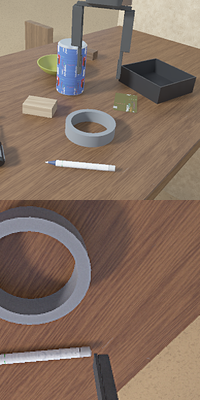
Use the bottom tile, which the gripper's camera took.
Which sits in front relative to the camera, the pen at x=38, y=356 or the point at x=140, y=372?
the pen at x=38, y=356
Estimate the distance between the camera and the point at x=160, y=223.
approximately 9.8 in
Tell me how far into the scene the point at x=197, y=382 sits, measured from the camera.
approximately 61.3 in
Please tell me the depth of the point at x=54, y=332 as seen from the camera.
approximately 11.7 in
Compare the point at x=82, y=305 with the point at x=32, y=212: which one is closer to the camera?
the point at x=32, y=212
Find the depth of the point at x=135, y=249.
approximately 10.2 in
